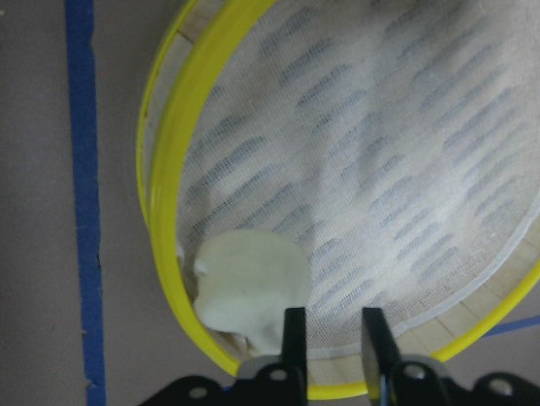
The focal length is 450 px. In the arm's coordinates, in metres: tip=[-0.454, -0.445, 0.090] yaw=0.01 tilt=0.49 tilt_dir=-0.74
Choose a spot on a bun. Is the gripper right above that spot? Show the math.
Bun: at (249, 287)
Where the gripper would land: (281, 253)
Error right in the image ~ -0.019 m
Error up in the image ~ -0.006 m
Image right, in the arm's axes = (cos(yaw), sin(yaw)) = (cos(0.01), sin(0.01)) = (1.000, 0.010)
Image up, in the arm's axes = (-sin(yaw), cos(yaw)) = (-0.010, 1.000)
Move = error right * image right + error up * image up = -0.019 * (1.000, 0.010) + (-0.006) * (-0.010, 1.000) = (-0.019, -0.006) m
Target = tip + move = (-0.454, -0.445) + (-0.019, -0.006) = (-0.473, -0.451) m
Length of the move = sqrt((-0.019)**2 + (-0.006)**2) = 0.01992 m
Lined up (within 0.02 m)? 0.01992 < 0.02, so yes
